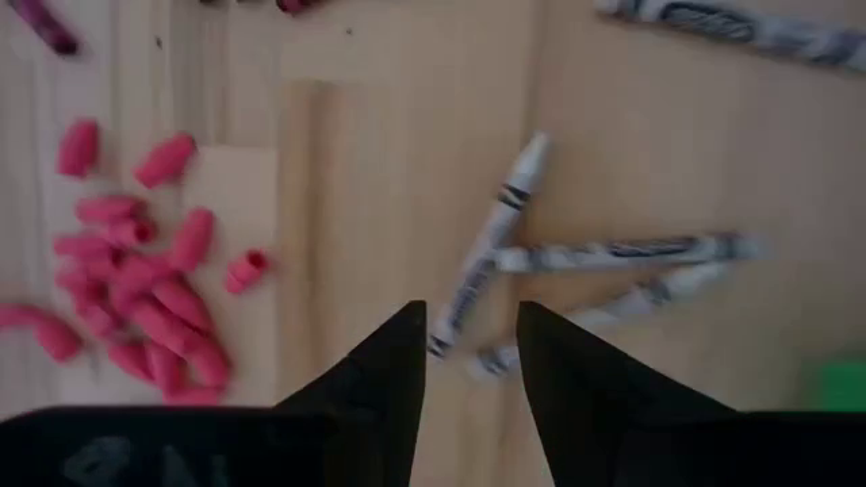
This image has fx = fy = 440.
To place a cup beside the silvery-grey crayon at 711,248 on the side away from the silvery-white crayon at 479,265, should it go left or right of the silvery-grey crayon at 711,248 in the image?
Answer:
right
If this photo were rotated a full 360 degrees, would the silvery-white crayon at 479,265 end up to the left or right of the silvery-grey crayon at 711,248?
Answer:
left
